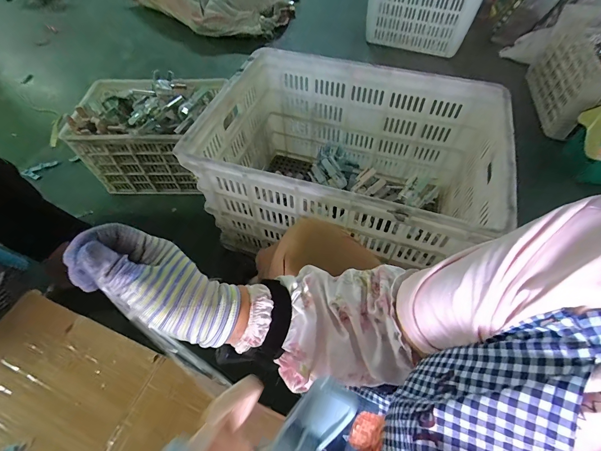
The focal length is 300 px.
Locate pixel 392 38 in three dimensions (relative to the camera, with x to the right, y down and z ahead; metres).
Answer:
(0.455, -0.922, 1.485)

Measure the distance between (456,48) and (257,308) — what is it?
1.764 meters

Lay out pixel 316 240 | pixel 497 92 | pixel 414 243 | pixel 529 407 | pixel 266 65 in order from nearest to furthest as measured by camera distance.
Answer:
1. pixel 529 407
2. pixel 316 240
3. pixel 414 243
4. pixel 497 92
5. pixel 266 65

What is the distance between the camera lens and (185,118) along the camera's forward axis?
0.852 meters

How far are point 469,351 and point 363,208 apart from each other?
364mm

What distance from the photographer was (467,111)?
2.620ft

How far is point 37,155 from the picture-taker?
1.186m

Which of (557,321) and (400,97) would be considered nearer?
(557,321)

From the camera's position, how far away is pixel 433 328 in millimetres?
276

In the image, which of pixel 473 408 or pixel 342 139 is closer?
pixel 473 408

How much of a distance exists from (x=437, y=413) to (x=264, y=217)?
23.26 inches

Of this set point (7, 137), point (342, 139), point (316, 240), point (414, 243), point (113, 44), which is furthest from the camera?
point (113, 44)

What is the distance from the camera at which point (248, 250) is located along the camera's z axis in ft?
3.005

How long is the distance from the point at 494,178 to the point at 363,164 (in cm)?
46.7

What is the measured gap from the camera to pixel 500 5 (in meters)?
1.355

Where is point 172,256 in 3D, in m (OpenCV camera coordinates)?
(-0.118, 0.029, 0.278)

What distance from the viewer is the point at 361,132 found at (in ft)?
3.166

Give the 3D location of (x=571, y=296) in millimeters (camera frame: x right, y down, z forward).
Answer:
(161, 42, 180)

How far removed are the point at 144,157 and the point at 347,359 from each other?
0.919 m

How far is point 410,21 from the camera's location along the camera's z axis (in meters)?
1.358

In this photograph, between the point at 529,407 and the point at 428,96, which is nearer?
the point at 529,407

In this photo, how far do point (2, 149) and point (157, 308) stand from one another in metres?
1.482

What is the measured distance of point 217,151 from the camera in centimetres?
78.3
